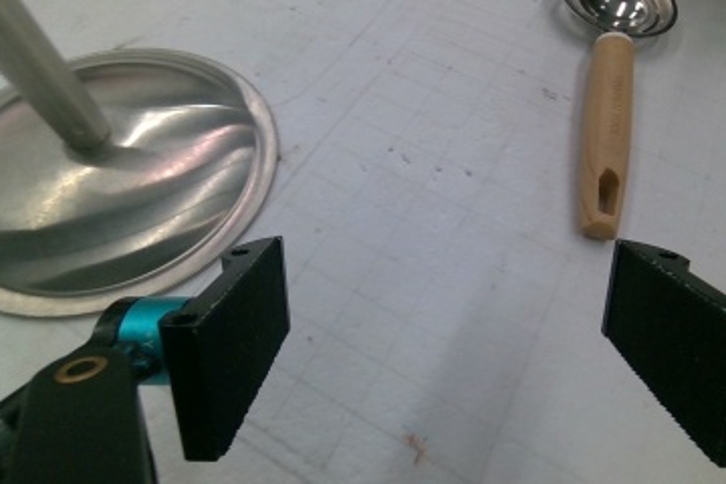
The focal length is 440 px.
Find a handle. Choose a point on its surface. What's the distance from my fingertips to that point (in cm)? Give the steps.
Where the fingertips would meet: pixel (440, 271), depth ≈ 11.4 cm
Handle: pixel (606, 136), depth ≈ 20.1 cm
Ahead = object depth − fingertip depth = 20.1 − 11.4 = 8.7 cm
Right of the fingertips ≈ 8.4 cm
Down from the fingertips ≈ -5.6 cm
Straight-line distance = √(ahead² + right² + down²) = √(8.7² + 8.4² + (-5.6)²) = 13.3 cm
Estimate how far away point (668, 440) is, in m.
0.16
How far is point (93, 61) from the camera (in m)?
0.22
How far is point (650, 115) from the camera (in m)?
0.23
